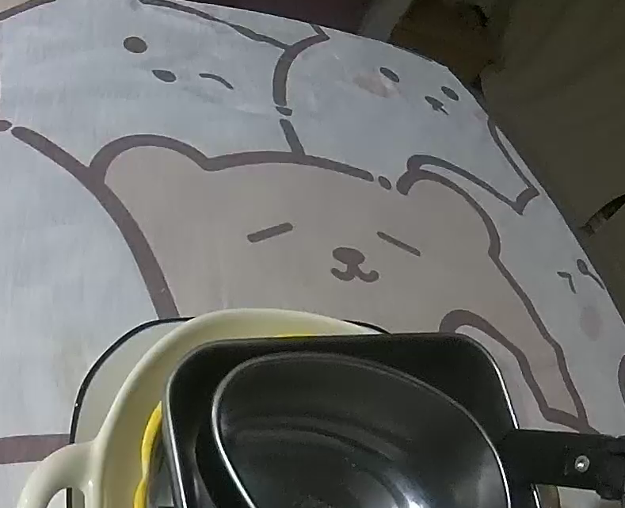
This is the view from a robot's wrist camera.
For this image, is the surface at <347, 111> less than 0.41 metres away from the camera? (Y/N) N
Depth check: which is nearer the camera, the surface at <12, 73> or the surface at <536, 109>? The surface at <12, 73>
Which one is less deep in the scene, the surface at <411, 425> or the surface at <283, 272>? The surface at <411, 425>
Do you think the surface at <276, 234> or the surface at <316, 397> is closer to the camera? The surface at <316, 397>
